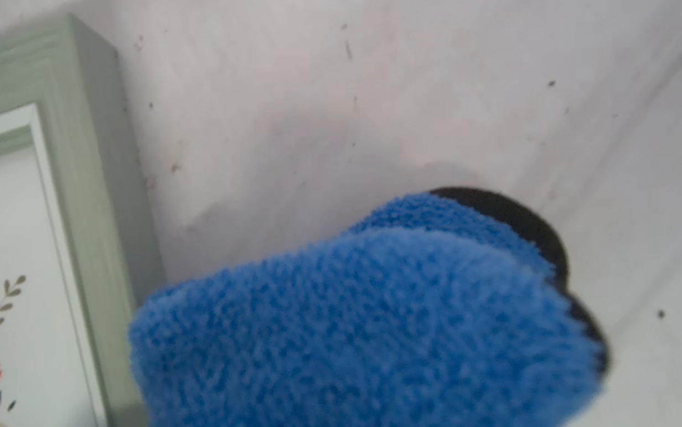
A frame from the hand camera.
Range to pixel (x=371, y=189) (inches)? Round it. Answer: 4in
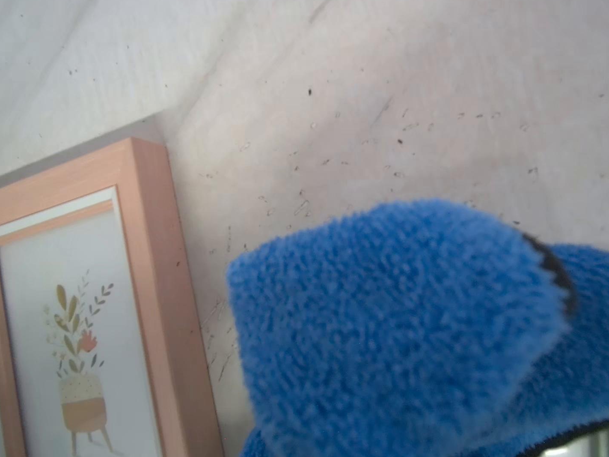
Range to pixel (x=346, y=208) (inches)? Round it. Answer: 5in
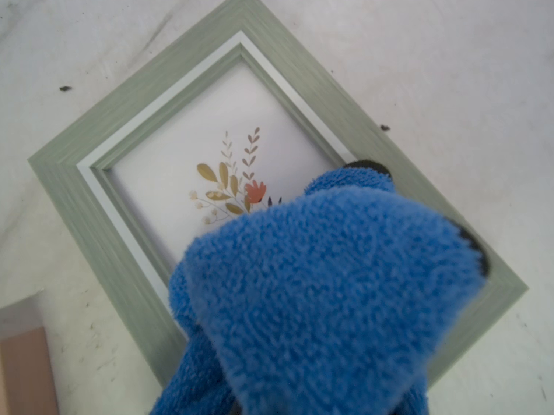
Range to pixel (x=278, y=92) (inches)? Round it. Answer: 5in
